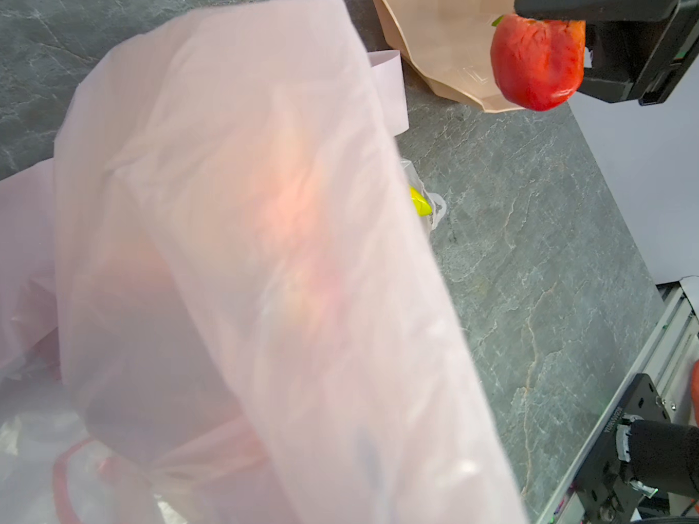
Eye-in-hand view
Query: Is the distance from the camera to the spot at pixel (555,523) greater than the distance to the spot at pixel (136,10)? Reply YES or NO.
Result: YES.
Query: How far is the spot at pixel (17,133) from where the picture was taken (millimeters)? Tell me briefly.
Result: Close to 198 mm.
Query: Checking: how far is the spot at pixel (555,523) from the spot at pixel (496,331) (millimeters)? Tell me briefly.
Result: Around 171 mm.
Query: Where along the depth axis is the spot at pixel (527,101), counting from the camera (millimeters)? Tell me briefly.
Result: Roughly 220 mm from the viewpoint.
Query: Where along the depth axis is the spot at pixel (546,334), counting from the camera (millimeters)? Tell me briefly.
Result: It's about 388 mm away.
